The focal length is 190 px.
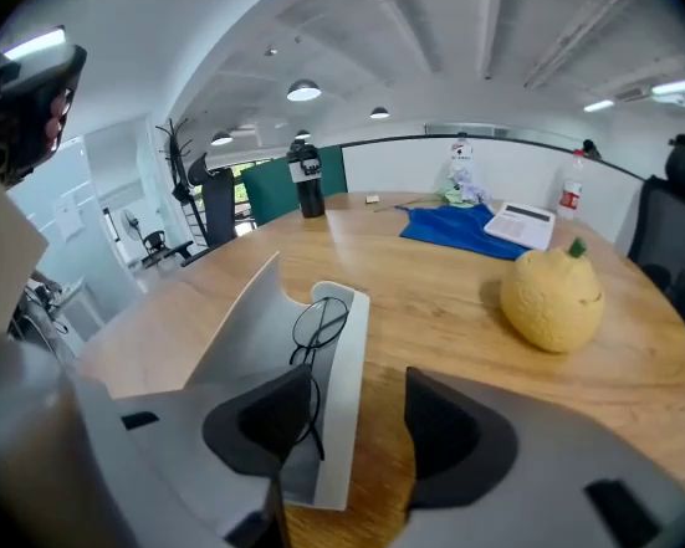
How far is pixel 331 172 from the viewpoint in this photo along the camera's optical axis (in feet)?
2.74

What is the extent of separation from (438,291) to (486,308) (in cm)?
5.5

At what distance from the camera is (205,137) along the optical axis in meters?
3.36

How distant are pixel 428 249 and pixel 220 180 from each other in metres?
1.25

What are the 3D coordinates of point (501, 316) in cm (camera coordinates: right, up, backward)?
(15.4, -4.1, -14.5)

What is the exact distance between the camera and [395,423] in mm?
96

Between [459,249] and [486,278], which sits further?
[459,249]

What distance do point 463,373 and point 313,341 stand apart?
0.411 feet

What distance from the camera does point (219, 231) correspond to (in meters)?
1.13

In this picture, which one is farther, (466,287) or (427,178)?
(427,178)

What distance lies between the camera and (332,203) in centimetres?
67.3

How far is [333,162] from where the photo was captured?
80.4 cm

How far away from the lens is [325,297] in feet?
0.64

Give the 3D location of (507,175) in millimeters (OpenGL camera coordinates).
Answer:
(557, 342, -464)

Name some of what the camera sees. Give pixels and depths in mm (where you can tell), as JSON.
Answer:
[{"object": "blue cloth", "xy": [459, 229], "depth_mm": 294}, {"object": "yellow lemon-shaped fruit", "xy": [552, 297]}, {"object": "glasses", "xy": [318, 321]}]

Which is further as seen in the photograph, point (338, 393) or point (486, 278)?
point (486, 278)

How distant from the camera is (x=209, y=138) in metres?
3.46

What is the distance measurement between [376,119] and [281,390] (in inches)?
236.56
